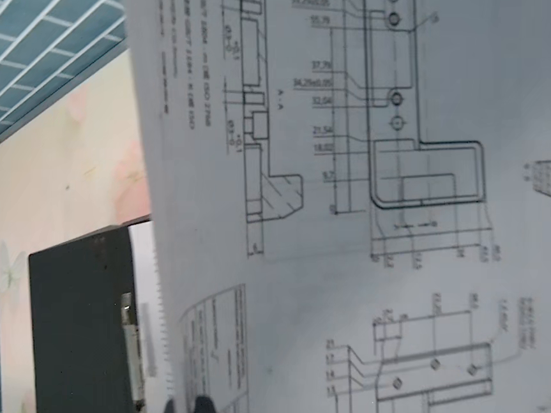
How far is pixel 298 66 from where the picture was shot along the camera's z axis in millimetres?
144

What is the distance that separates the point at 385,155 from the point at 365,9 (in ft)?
0.16

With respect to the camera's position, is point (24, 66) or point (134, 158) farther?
point (24, 66)

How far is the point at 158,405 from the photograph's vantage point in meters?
0.44

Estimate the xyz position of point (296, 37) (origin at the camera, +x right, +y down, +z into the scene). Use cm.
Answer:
(0.6, -5.3, 14.3)

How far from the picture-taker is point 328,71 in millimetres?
150

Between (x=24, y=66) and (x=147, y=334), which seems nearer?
(x=147, y=334)

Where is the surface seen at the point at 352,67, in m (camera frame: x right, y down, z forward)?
(0.025, -0.045, 0.154)

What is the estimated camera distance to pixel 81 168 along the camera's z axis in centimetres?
53.1

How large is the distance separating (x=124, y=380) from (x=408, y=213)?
0.41m

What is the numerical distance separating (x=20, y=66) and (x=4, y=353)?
17.61 inches

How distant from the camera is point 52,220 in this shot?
1.873 ft

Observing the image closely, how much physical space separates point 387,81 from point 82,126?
1.558ft

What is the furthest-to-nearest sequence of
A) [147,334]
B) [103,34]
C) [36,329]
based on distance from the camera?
[36,329], [103,34], [147,334]

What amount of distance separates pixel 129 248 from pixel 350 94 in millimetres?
370

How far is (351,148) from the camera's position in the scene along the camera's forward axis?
6.17 inches

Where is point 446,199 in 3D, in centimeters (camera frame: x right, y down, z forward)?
(6.1, -0.3, 17.7)

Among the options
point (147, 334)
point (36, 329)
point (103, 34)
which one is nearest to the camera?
point (147, 334)

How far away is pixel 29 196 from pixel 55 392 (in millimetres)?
272

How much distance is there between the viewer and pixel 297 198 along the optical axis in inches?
5.90

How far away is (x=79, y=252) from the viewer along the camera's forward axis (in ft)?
1.72

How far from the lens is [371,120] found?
0.523 ft
